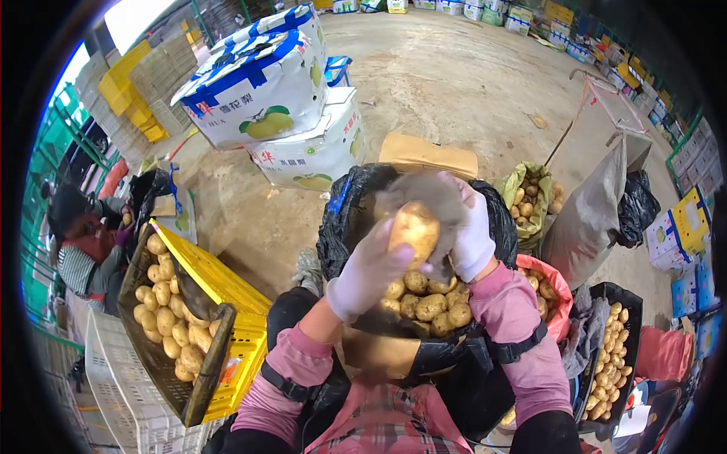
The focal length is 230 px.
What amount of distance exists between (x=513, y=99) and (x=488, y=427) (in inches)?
78.65

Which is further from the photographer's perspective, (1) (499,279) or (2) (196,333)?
(2) (196,333)

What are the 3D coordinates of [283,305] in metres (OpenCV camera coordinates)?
(-0.151, 0.101, 0.360)

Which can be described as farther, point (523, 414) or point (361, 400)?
point (361, 400)

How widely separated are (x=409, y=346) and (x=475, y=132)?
1.206 m

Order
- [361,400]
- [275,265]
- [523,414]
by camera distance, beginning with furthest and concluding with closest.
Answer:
[275,265] > [361,400] > [523,414]

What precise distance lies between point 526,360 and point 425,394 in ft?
0.875

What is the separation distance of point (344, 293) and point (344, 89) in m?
0.855

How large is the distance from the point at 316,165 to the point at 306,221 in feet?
0.926

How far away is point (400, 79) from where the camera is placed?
138.3cm

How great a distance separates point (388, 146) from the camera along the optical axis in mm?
633

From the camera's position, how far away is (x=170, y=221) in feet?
2.649

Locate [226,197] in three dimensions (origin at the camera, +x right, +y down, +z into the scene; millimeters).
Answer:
(-823, -265, 1089)

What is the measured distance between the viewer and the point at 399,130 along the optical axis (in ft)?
3.743

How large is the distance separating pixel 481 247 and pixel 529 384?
0.676 ft

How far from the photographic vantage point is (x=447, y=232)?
24.5 centimetres

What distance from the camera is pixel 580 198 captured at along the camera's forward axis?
0.452m

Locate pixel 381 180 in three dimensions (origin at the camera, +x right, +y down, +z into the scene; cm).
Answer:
(1.9, -17.6, 61.8)

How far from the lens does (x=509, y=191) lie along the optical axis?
2.156 feet

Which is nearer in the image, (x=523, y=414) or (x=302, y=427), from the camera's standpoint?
(x=523, y=414)

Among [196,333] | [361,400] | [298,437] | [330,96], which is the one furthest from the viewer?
[330,96]

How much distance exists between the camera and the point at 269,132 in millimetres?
657

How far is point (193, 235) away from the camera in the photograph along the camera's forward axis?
3.203 feet
